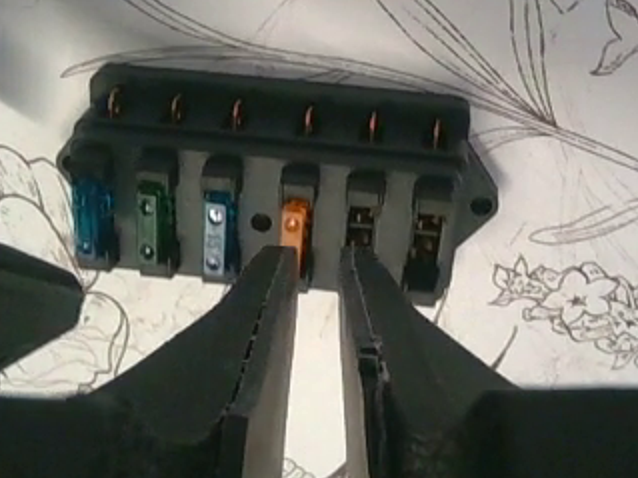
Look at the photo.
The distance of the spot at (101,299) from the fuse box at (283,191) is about 8.8 cm.
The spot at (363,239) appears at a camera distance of 18.3 cm.
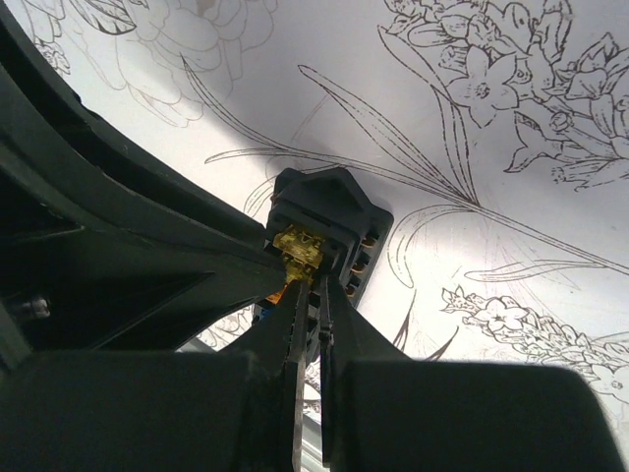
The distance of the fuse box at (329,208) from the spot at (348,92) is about 4.3 cm.
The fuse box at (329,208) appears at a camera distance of 15.2 cm.
